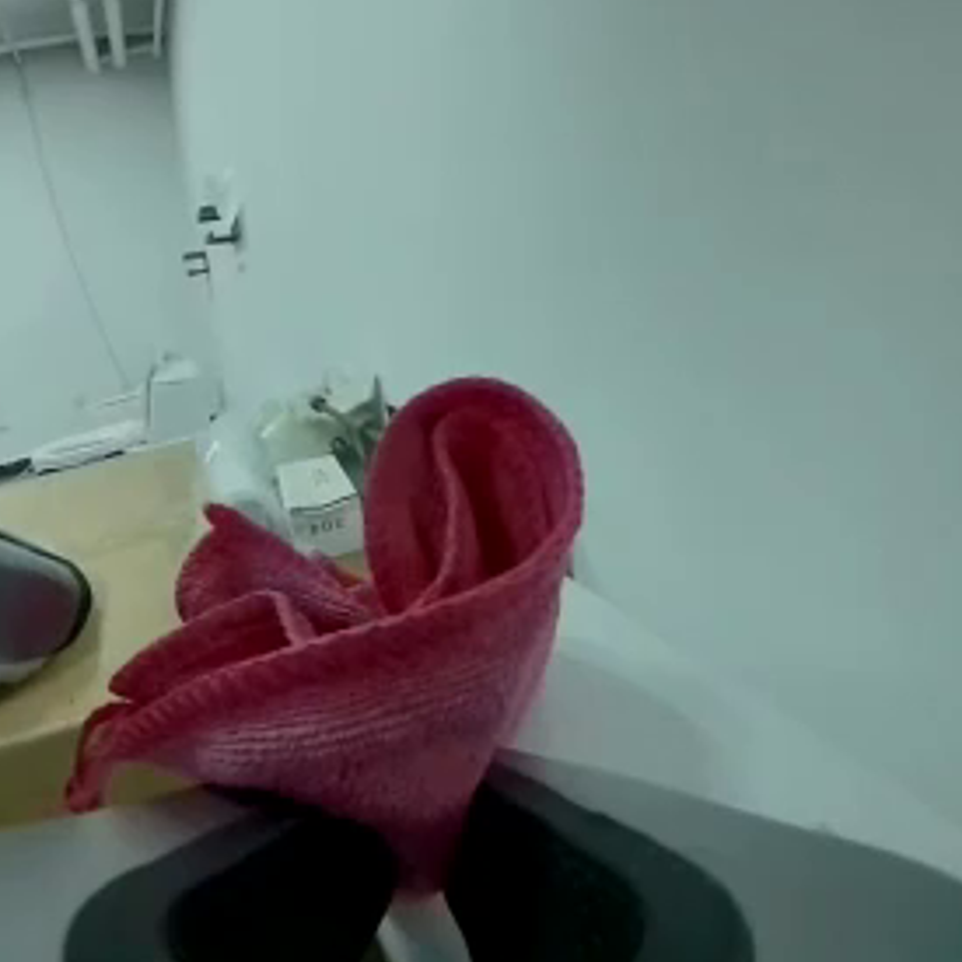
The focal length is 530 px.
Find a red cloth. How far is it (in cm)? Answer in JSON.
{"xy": [320, 687], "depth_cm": 7.5}
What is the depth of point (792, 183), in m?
0.17
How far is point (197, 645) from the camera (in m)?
0.10
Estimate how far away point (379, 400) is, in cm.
64.1
